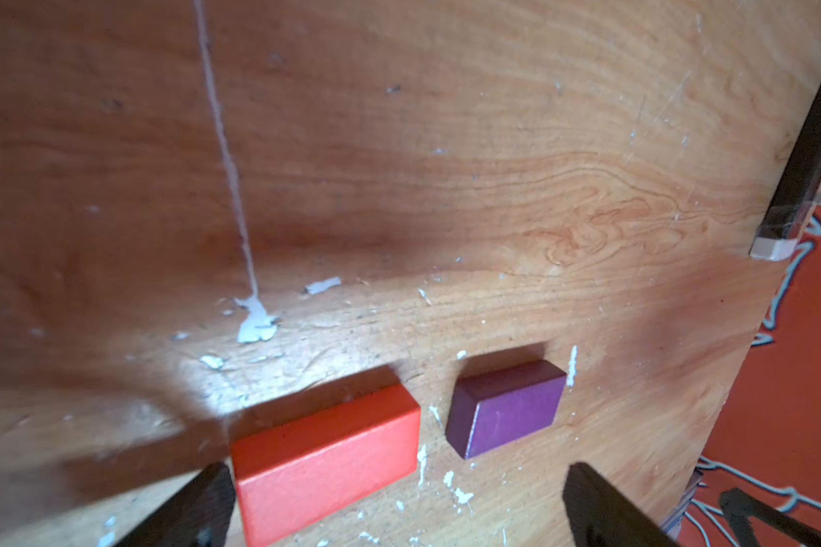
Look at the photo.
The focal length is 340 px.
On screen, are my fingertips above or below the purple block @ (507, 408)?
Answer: below
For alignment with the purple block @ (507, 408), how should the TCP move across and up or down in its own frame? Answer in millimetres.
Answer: 48 mm right, 21 mm down
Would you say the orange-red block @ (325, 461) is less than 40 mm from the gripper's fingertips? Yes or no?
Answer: yes
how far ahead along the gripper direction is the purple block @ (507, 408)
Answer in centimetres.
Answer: 4.6 cm
